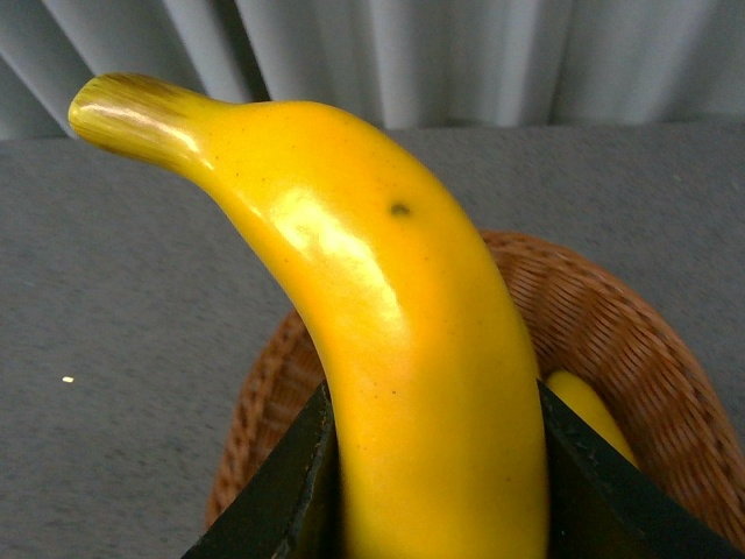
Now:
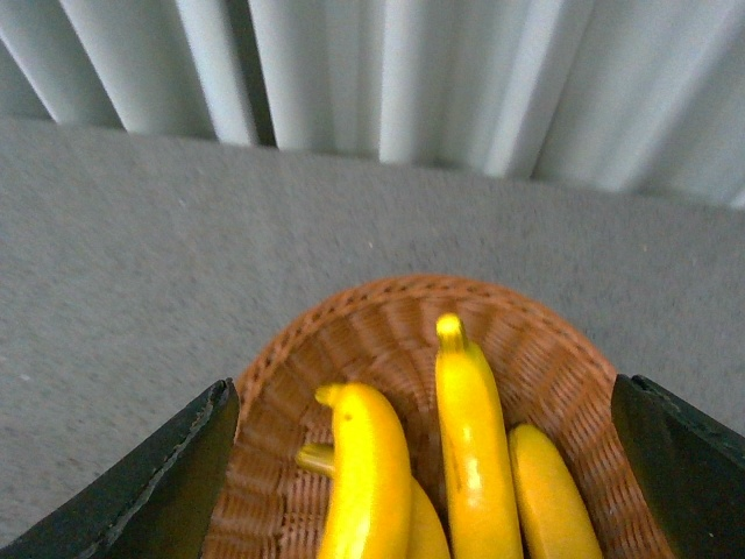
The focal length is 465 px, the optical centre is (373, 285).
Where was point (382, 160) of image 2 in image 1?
[388, 127]
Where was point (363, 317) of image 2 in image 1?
hidden
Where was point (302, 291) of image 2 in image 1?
hidden
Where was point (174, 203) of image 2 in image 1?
[188, 198]
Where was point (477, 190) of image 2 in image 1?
[490, 143]
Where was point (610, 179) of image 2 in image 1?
[633, 112]
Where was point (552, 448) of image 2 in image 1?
[591, 395]
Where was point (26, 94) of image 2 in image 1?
[42, 115]
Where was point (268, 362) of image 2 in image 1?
[286, 337]
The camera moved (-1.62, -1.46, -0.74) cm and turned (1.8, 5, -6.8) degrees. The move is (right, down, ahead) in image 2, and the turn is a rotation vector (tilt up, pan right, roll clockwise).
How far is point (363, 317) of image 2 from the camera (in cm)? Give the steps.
Same point in image 1: hidden, so can't triangulate
Depth ≈ 30.8 cm
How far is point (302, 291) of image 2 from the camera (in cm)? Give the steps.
Same point in image 1: hidden, so can't triangulate
Depth ≈ 38.1 cm
